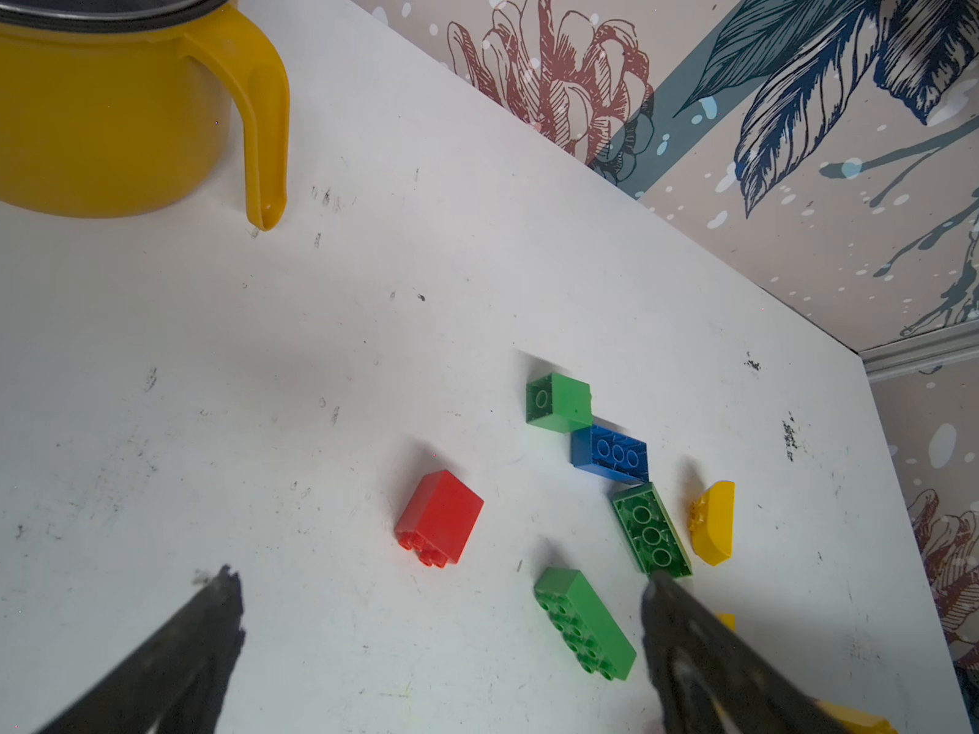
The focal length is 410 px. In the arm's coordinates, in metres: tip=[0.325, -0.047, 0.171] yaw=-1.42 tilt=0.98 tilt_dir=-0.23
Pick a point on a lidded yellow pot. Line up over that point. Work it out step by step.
Lidded yellow pot: pixel (44, 114)
Spot straight below the gripper: (298, 571)
Error right in the picture ≈ -0.133 m
Error up in the picture ≈ 0.156 m
Picture right, in the arm's axes = (cos(yaw), sin(yaw)) = (cos(-1.42), sin(-1.42)) = (0.150, -0.989)
Picture up, in the arm's axes = (-sin(yaw), cos(yaw)) = (0.989, 0.150)
Move = error right × picture right + error up × picture up = -0.133 × (0.150, -0.989) + 0.156 × (0.989, 0.150) = (0.134, 0.155) m
Target = tip + move = (0.325, -0.047) + (0.134, 0.155) = (0.459, 0.108) m
Length of the move = √(0.134² + 0.155²) = 0.205 m
Lined up before the move (within 0.02 m)? 0.205 ≥ 0.02, so no
